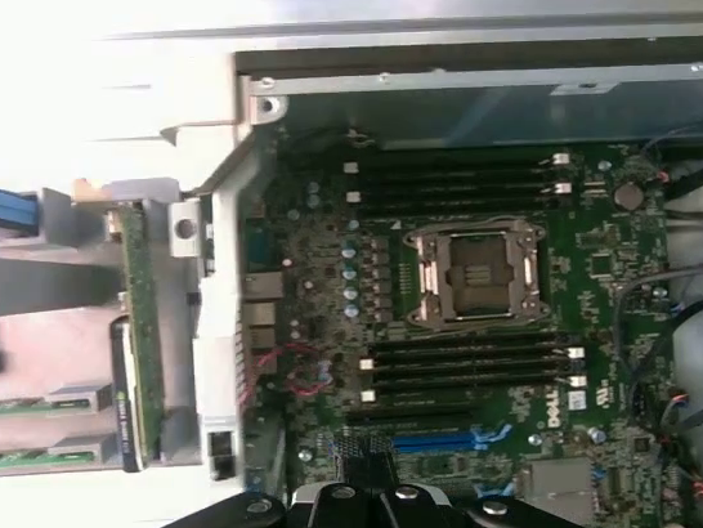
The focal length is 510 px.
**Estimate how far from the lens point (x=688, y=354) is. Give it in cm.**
~38.6 centimeters

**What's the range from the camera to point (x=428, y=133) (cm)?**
~33.2 centimeters

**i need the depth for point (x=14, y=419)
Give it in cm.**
~35.7 centimeters

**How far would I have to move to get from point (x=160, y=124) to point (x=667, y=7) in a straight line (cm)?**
~40.3 centimeters

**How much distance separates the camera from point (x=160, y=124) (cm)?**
~21.4 centimeters

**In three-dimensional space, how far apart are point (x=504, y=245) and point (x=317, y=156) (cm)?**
~14.7 centimeters

